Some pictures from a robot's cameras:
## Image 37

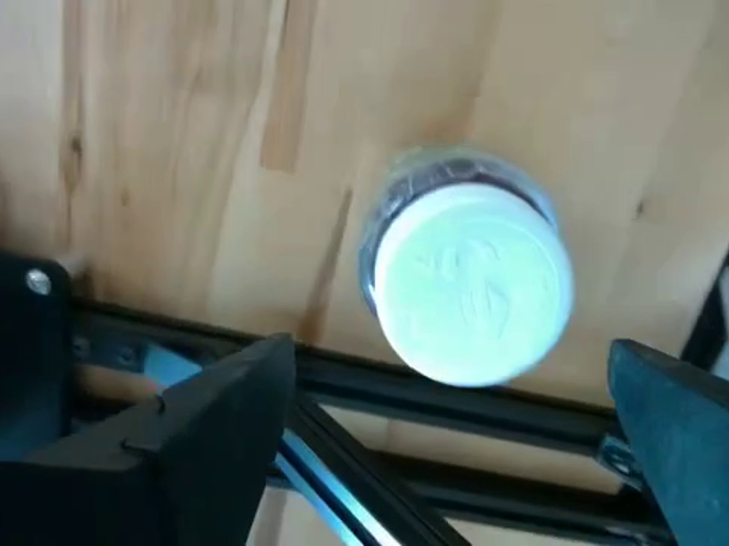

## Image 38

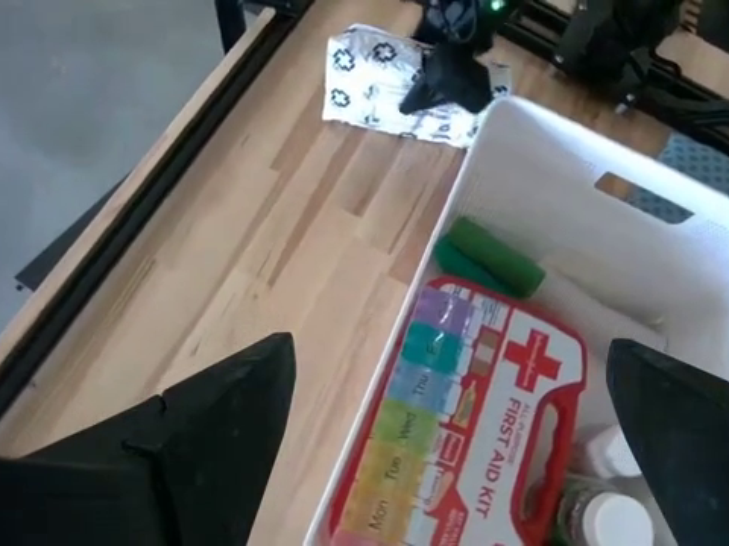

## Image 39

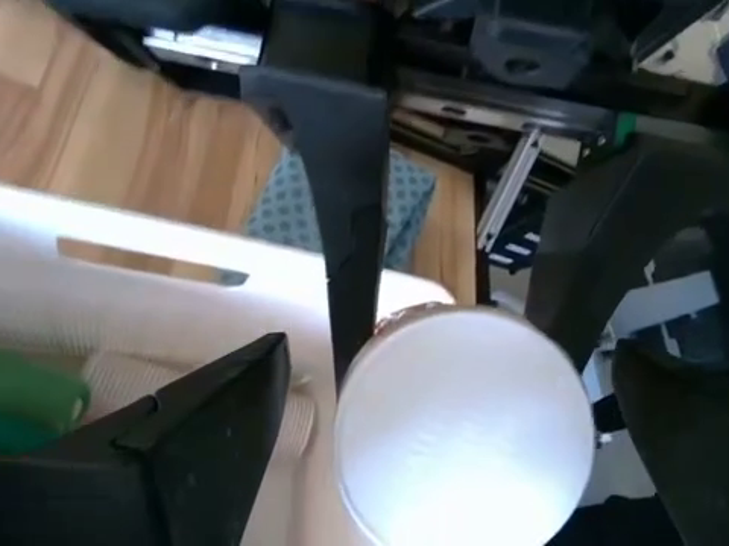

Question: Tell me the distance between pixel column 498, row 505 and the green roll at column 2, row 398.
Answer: 31.8cm

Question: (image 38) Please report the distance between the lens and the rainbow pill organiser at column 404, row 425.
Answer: 36.9cm

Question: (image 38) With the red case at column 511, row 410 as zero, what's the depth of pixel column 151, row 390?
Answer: 6.6cm

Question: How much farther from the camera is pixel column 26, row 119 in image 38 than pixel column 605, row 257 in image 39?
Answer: 135.1cm

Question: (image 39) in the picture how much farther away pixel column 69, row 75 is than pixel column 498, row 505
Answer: 36.5cm

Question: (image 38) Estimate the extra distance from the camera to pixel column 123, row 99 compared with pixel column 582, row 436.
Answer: 104.8cm

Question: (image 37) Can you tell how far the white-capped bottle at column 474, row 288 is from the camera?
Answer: 11.6cm

